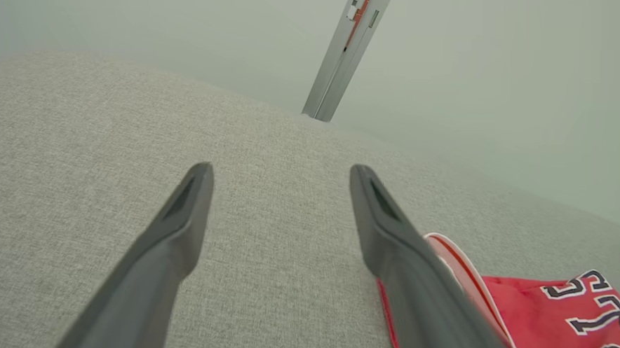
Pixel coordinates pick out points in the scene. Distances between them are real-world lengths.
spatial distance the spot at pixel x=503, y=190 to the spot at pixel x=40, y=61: 62.0cm
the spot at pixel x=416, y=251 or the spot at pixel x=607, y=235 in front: The spot at pixel x=416, y=251
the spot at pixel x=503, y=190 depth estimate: 51.1cm
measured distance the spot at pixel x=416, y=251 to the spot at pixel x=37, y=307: 19.0cm
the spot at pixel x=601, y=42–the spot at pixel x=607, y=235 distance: 45.7cm
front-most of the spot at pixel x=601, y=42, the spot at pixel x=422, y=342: The spot at pixel x=422, y=342
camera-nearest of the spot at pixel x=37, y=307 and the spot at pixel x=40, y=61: The spot at pixel x=37, y=307
